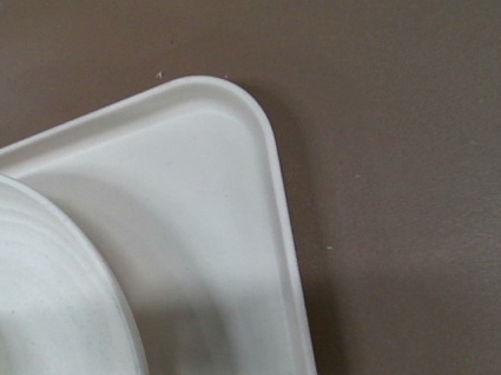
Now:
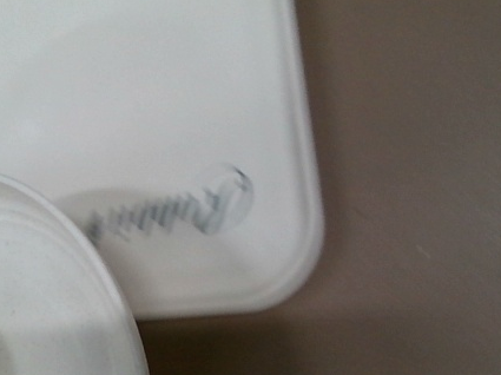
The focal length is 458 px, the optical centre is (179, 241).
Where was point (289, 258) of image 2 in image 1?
out of view
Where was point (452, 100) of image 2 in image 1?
out of view
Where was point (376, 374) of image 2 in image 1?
out of view
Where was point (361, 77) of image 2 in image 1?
out of view
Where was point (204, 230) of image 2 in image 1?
out of view
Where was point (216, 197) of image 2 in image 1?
out of view
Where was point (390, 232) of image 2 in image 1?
out of view
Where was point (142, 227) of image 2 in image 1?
out of view
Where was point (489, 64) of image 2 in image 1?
out of view
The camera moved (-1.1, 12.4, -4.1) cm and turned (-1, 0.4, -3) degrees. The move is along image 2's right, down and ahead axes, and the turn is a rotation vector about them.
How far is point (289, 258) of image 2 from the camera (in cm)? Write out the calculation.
Same point in image 1: out of view, so can't triangulate
Depth ~ 18.4 cm
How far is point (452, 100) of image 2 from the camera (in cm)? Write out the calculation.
Same point in image 1: out of view, so can't triangulate
Depth ~ 16.8 cm
